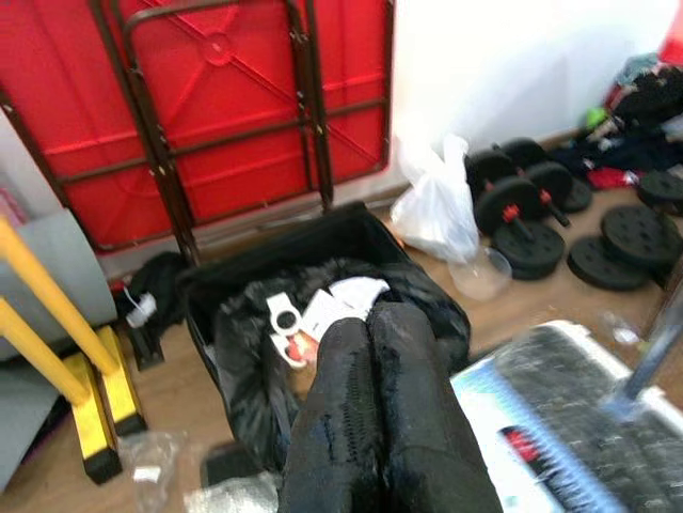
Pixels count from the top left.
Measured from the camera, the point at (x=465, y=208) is 1264 mm away.
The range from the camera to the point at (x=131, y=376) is 1085 mm.
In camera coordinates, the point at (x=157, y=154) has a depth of 953 mm.
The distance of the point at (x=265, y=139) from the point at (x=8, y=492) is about 965 mm.
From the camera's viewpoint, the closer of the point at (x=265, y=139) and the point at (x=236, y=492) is the point at (x=236, y=492).
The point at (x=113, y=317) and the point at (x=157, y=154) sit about 402 mm from each other.
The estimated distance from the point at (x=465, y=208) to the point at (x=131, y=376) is 1008 mm.
